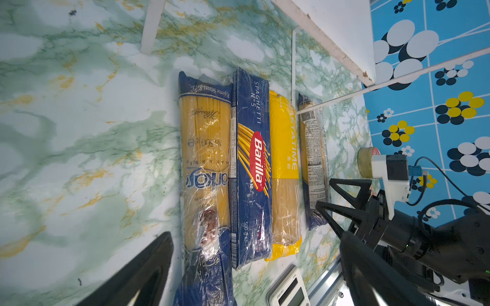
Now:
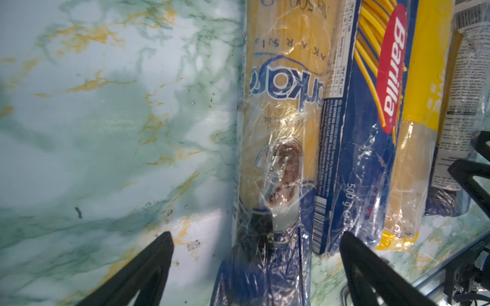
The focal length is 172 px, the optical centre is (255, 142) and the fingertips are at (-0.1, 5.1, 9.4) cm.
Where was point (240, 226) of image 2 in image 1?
[186, 262]
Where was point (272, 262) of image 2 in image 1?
[205, 277]
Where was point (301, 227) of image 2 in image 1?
[221, 253]
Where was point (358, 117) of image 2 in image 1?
[244, 187]
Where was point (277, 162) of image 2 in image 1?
[203, 220]
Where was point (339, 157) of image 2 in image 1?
[238, 208]
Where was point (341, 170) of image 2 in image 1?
[240, 216]
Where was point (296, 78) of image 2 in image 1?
[209, 177]
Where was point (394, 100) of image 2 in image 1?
[261, 174]
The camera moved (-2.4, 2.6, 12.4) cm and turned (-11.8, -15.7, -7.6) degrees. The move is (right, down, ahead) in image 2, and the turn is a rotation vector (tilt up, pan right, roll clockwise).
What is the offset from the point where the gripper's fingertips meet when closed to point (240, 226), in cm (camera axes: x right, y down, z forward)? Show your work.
Match in image 1: (186, 262)
Lens distortion: small, but non-square pixels can throw off triangulation
Estimated depth ~ 11.0 cm
Right of the camera ~ -1.0 cm
Down from the camera ~ 5.1 cm
From the fingertips = (right, down, depth) - fingertips = (-1.0, 5.1, 11.0) - (-0.1, 5.1, 9.4) = (-0.9, 0.0, 1.6) cm
If I closed now, would that point be between the fingertips? maybe
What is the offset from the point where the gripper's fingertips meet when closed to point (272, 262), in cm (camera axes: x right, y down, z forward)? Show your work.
Match in image 1: (205, 277)
Lens distortion: small, but non-square pixels can throw off triangulation
Estimated depth ~ 10.6 cm
Right of the camera ~ 1.0 cm
Down from the camera ~ 7.0 cm
From the fingertips = (right, down, depth) - fingertips = (1.0, 7.0, 10.6) - (-0.1, 5.1, 9.4) = (1.1, 1.9, 1.2) cm
If I closed now, would that point be between the fingertips? no
